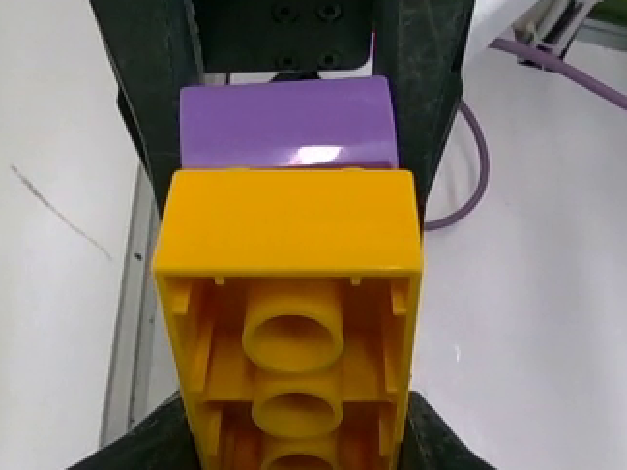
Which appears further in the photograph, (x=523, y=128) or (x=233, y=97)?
(x=523, y=128)

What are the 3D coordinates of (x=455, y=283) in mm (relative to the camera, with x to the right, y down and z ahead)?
(109, 38, 582)

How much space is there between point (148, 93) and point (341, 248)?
0.060 m

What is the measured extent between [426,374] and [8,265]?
290 millimetres

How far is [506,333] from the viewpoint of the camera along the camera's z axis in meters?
0.568

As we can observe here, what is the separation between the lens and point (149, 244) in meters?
0.541

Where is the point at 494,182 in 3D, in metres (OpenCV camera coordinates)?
(0.155, -0.044, 0.654)

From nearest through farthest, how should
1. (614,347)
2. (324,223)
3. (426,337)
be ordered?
(324,223), (426,337), (614,347)

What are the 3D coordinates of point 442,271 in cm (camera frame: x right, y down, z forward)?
(9.9, 2.9, 58.5)

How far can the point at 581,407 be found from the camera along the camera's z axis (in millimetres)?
547

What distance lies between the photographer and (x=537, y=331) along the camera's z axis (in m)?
0.576

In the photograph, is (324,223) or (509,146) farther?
(509,146)

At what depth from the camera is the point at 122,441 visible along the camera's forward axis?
0.108 meters

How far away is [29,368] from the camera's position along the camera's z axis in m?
0.461

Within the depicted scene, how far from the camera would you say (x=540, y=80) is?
0.752m

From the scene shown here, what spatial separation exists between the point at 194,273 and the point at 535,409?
49.3 centimetres

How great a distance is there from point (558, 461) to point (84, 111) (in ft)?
1.415

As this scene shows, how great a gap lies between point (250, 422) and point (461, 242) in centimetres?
50.2

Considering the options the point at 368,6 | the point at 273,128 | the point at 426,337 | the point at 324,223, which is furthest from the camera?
the point at 426,337

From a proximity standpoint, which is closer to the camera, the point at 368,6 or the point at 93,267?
the point at 368,6

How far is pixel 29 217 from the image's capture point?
52.2 cm

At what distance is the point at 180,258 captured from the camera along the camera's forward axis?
0.091 metres

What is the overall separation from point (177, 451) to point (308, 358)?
2.3 centimetres
